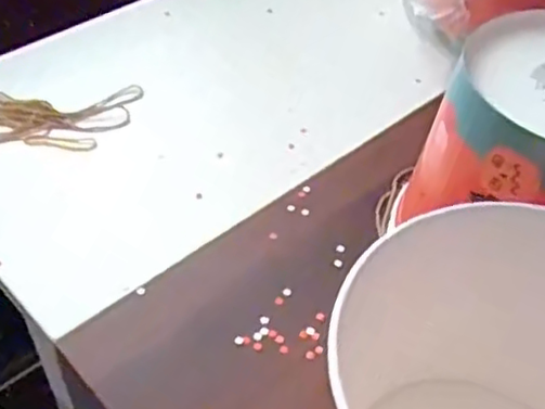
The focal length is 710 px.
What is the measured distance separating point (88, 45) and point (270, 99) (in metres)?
0.180

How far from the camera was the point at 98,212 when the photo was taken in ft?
1.666

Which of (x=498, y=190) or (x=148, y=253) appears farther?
(x=148, y=253)

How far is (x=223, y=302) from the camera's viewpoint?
17.64 inches

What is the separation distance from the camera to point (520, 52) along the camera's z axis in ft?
1.322

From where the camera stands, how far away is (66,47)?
65.0 cm

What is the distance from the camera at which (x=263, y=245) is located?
18.97 inches

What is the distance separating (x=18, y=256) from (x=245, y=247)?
150mm

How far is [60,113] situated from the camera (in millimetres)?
572

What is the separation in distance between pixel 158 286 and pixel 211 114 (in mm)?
188

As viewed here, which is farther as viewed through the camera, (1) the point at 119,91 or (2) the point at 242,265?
(1) the point at 119,91

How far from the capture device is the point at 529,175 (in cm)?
35.1

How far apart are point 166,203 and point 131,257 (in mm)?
57

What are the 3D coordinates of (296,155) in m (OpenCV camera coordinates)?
(0.018, -0.038, 0.545)

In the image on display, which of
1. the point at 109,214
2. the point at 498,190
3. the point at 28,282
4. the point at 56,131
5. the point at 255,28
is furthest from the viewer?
the point at 255,28

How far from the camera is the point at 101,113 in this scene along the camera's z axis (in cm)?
58.5

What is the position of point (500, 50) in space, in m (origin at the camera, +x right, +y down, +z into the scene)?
(0.130, -0.088, 0.403)

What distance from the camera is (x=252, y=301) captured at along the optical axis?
1.470 feet

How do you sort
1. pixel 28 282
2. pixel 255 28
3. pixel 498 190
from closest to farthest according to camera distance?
1. pixel 498 190
2. pixel 28 282
3. pixel 255 28

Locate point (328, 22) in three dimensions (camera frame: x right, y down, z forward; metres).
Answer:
(0.056, -0.181, 0.701)

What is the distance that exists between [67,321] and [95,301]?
21 mm

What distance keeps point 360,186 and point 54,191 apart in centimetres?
22.6

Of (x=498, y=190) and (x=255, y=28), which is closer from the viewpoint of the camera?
(x=498, y=190)
